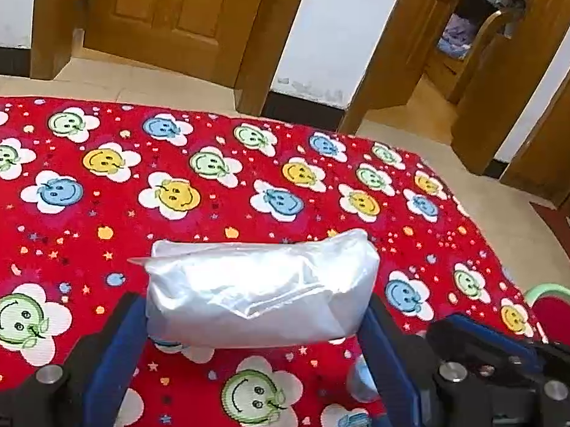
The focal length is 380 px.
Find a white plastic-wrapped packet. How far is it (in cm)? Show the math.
Pixel: (260, 286)
Opposite edges: (146, 299), (373, 286)
Size in pixels = √((373 - 146)² + (299 - 286)²) = 227 px
Physical size ≈ 6.6 cm
Depth = focal length · physical size / size in pixels = 380 · 6.6 / 227 = 11.0 cm
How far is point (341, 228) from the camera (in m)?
0.257
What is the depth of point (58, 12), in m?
1.210
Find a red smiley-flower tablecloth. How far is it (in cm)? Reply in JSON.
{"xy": [137, 225], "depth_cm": 20.5}
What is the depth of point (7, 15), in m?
1.110
